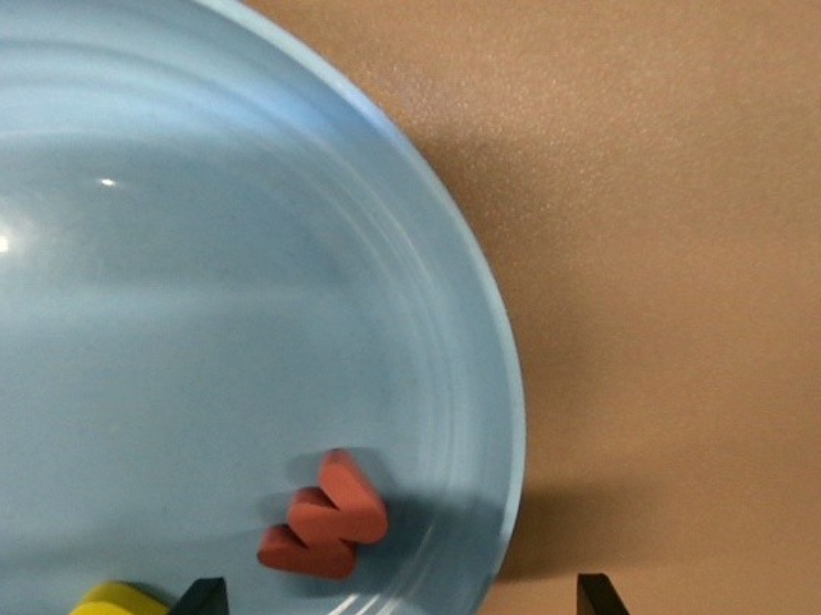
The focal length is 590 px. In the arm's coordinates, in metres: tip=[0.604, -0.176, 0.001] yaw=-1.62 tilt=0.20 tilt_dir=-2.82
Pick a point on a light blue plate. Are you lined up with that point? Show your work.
Light blue plate: pixel (217, 278)
Spot straight below the gripper: (404, 583)
Gap right in the picture: about -0.041 m
Gap up in the picture: about 0.085 m
Picture right, in the arm's axes = (cos(yaw), sin(yaw)) = (cos(-1.62), sin(-1.62)) = (-0.049, -0.999)
Picture up, in the arm's axes = (-sin(yaw), cos(yaw)) = (0.999, -0.049)
Move = gap right * picture right + gap up * picture up = -0.041 * (-0.049, -0.999) + 0.085 * (0.999, -0.049) = (0.087, 0.037) m
New position = tip + move = (0.604, -0.176) + (0.087, 0.037) = (0.691, -0.139) m
Distance to move = sqrt(0.087^2 + 0.037^2) = 0.095 m
Lined up (within 0.02 m)? 0.095 >= 0.02, so no
